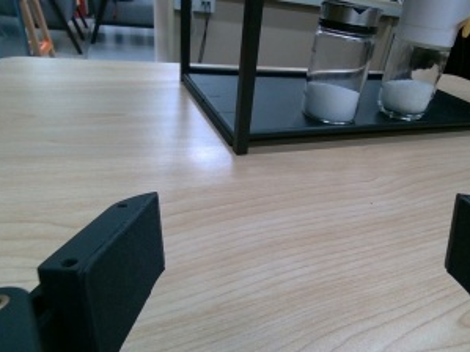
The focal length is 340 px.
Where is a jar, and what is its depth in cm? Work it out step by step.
Location: (343, 43)
Opposite edges: (312, 57), (369, 69)
Apparent span = √((369 − 312)² + (69 − 57)²) = 58 px
Physical span ≈ 5.6 cm
Depth = focal length × physical span ÷ apparent span = 340 × 5.6 ÷ 58 = 32.8 cm
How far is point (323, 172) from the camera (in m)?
0.28
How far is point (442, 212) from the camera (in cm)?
25.1
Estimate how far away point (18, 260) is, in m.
0.16
